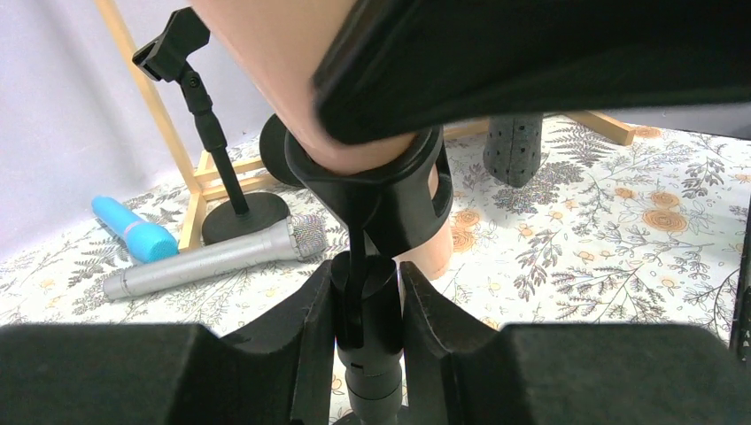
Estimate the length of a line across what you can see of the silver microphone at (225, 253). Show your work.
True size ≈ 23.4 cm
Edge pixels: (104, 280), (324, 232)
Size in pixels = √((324 − 104)² + (280 − 232)²) = 225 px
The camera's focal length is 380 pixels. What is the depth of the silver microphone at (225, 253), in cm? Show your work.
Depth = focal length × true size / size in pixels = 380 × 23.4 / 225 = 39.5 cm
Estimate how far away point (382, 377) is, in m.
0.13
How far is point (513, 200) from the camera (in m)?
0.46
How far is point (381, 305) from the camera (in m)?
0.12
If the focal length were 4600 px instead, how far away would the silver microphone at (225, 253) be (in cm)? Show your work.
Depth = focal length × true size / size in pixels = 4600 × 23.4 / 225 = 478.4 cm
